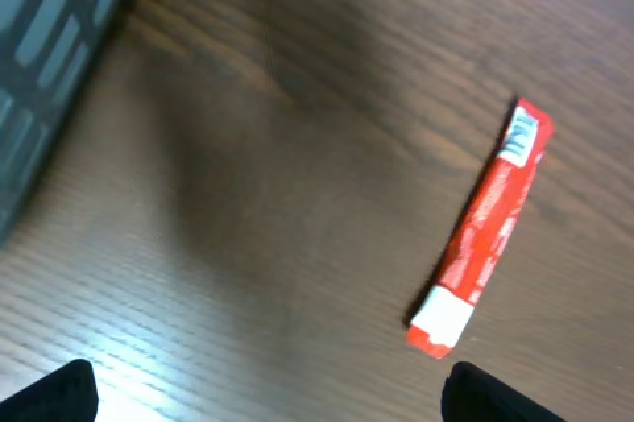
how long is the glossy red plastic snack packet 15.6 centimeters.
